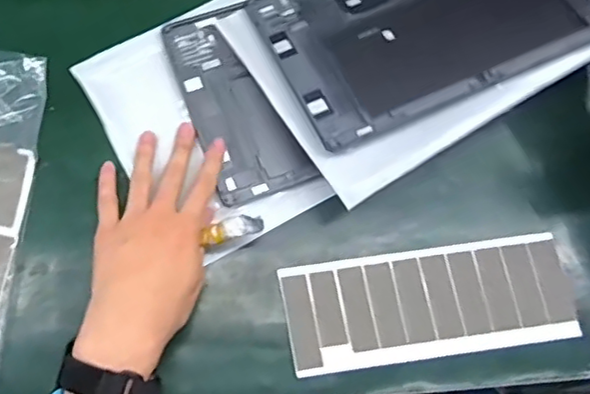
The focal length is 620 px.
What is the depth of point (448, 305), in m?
0.47
